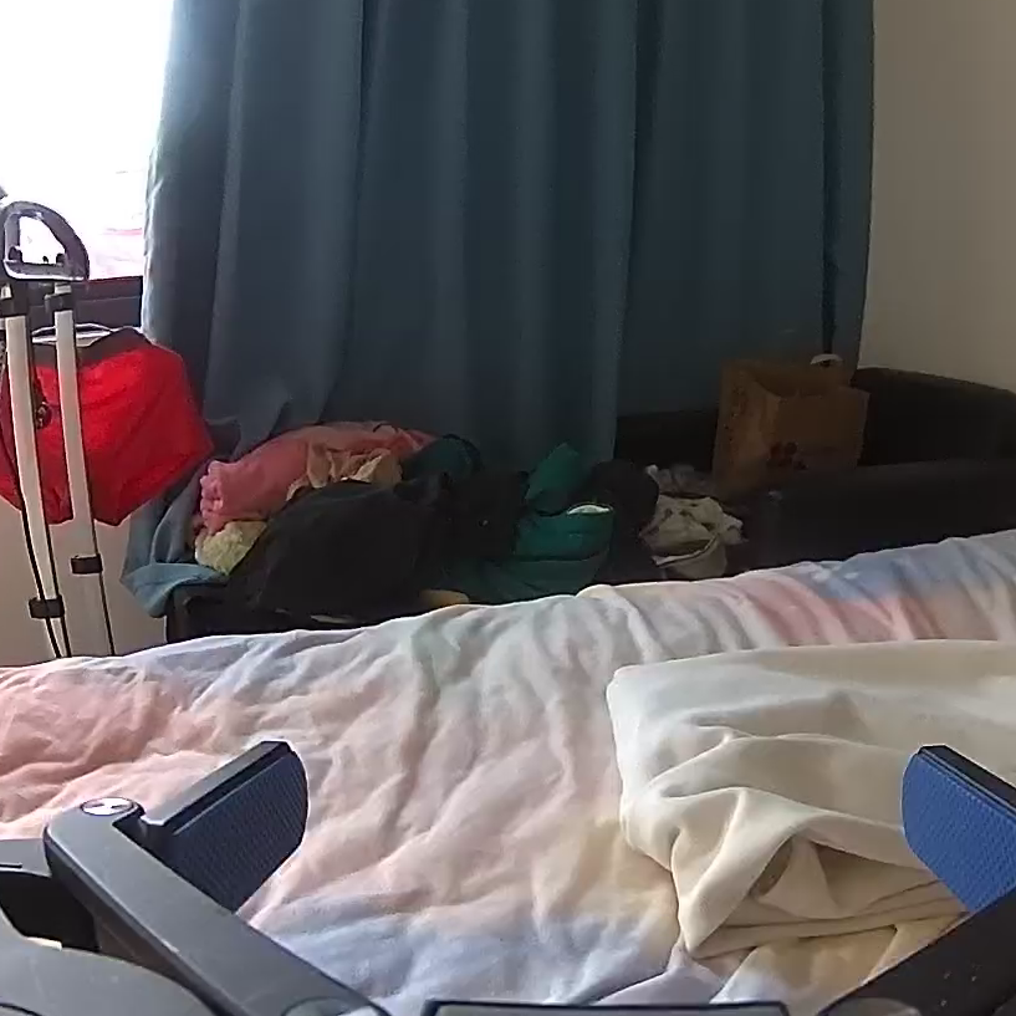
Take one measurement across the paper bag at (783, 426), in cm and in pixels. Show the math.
True span ≈ 30.7 cm
Opposite edges: (716, 430), (864, 422)
Span in pixels = √((864 - 716)² + (430 - 422)²) = 148 px
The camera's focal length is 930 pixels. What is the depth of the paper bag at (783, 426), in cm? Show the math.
Depth = focal length × true span / span in pixels = 930 × 30.7 / 148 = 192.9 cm
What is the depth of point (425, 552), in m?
1.309
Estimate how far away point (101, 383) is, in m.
1.292
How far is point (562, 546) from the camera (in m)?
1.411
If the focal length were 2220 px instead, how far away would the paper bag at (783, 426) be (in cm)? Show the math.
Depth = focal length × true span / span in pixels = 2220 × 30.7 / 148 = 460.5 cm
